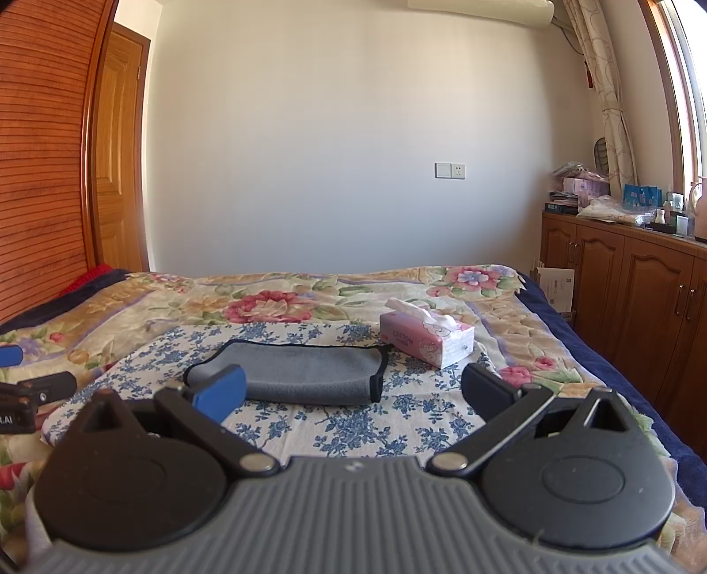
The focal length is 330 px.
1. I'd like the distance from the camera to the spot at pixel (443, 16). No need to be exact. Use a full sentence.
From the viewpoint of this photo, the spot at pixel (443, 16) is 138 cm away.
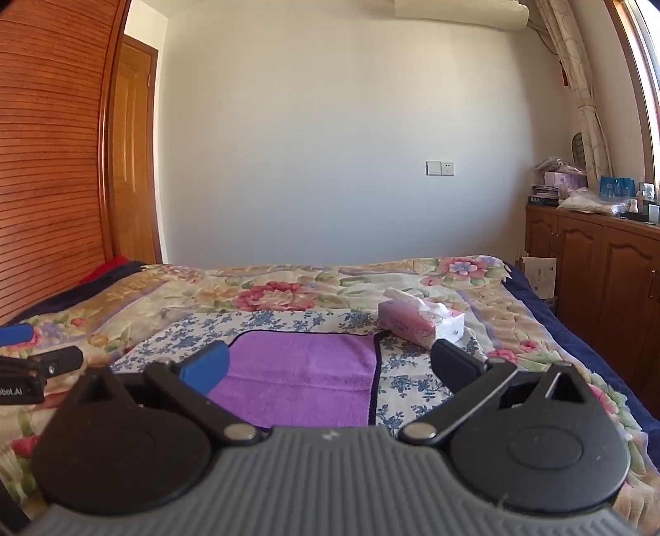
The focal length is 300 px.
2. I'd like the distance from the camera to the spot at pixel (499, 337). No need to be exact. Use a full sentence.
From the viewpoint of this photo, the spot at pixel (499, 337) is 55 cm away.
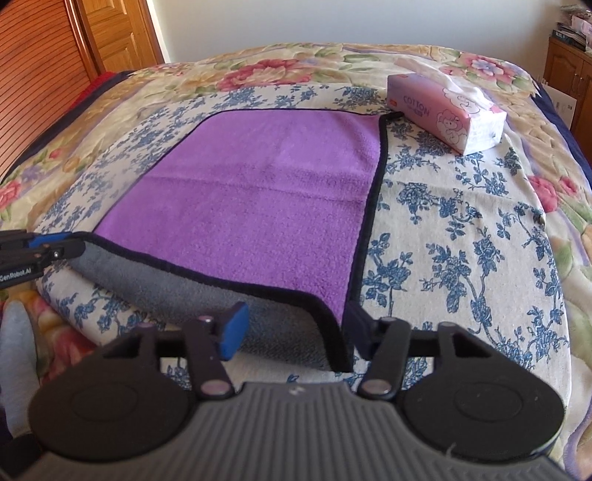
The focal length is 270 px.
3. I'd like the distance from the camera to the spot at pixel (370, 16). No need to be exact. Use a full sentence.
From the viewpoint of this photo, the spot at pixel (370, 16) is 105 cm away.
